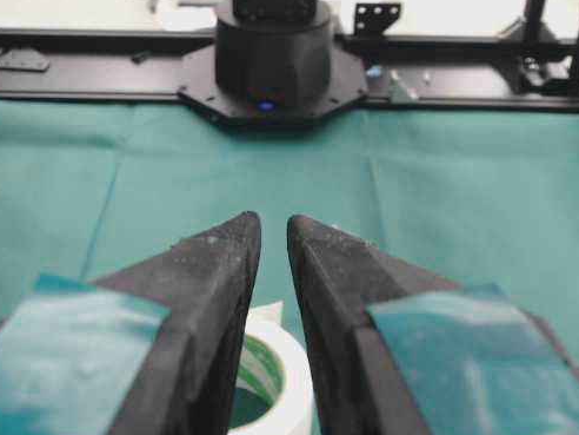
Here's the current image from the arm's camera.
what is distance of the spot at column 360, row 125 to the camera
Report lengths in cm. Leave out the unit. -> 74.9
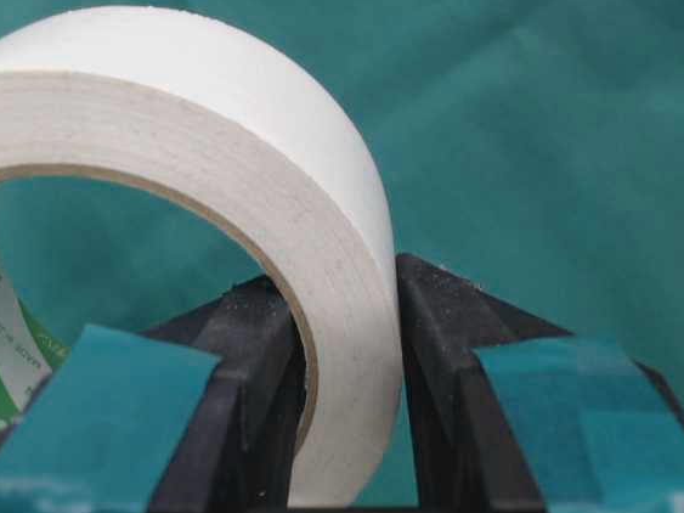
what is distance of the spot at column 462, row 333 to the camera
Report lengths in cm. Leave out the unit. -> 10.1
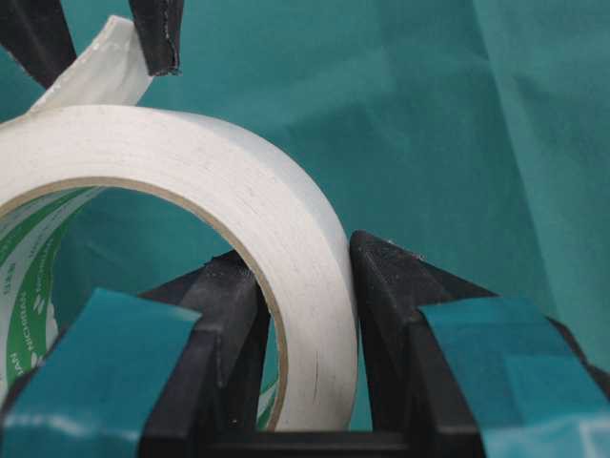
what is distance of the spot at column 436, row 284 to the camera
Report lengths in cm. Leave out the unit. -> 10.3
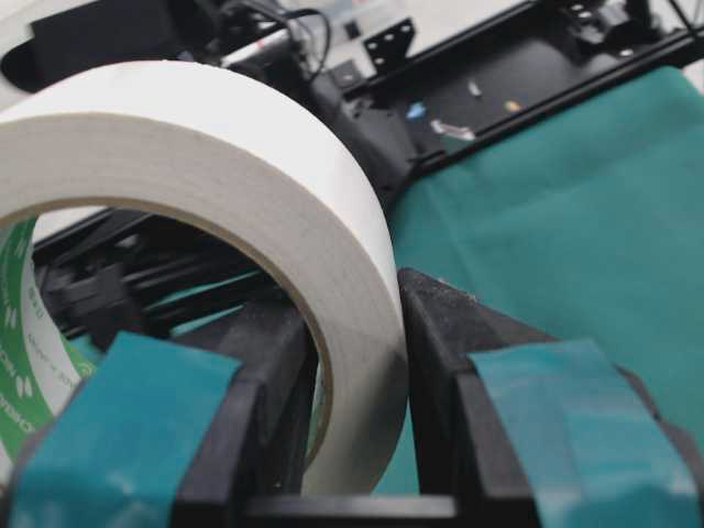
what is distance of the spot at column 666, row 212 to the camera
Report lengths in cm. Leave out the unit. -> 48.4
